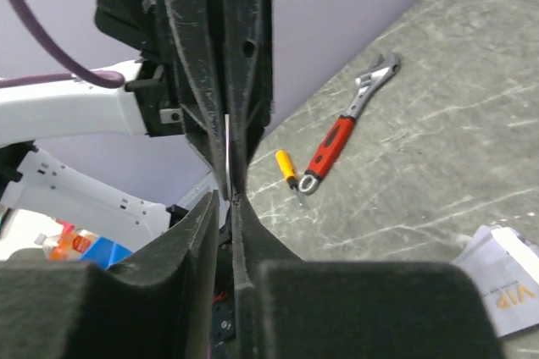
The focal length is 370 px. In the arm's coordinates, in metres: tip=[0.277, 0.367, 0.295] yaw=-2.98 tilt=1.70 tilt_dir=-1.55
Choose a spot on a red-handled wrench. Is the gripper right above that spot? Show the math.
Red-handled wrench: at (347, 118)
Going straight down, the gripper lands: below the image
Gap right in the image ~ -0.025 m
Gap up in the image ~ 0.362 m
Image right, in the arm's axes = (cos(yaw), sin(yaw)) = (cos(-2.98), sin(-2.98)) = (-0.987, -0.161)
Image up, in the arm's axes = (-sin(yaw), cos(yaw)) = (0.161, -0.987)
Move = gap right * image right + gap up * image up = -0.025 * (-0.987, -0.161) + 0.362 * (0.161, -0.987) = (0.083, -0.353) m
New position = tip + move = (0.277, 0.367) + (0.083, -0.353) = (0.360, 0.014) m
Length of the move = sqrt(0.083**2 + (-0.353)**2) = 0.363 m
Lined up (within 0.02 m)? 0.363 >= 0.02, so no
